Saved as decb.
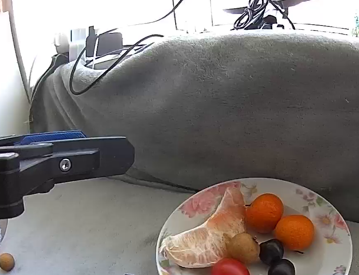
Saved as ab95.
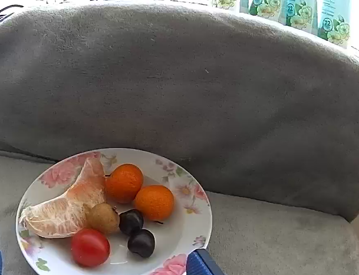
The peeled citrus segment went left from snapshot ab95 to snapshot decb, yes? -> No
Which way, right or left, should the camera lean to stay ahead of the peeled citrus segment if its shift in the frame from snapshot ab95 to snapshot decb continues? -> Right
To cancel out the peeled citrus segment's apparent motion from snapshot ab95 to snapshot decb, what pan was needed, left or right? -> Right
